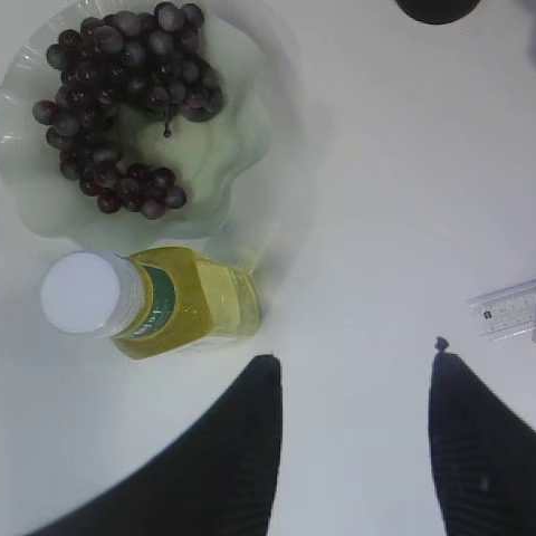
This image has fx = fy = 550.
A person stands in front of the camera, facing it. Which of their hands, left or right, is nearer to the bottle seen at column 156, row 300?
Right
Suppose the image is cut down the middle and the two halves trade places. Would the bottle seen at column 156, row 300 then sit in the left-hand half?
No
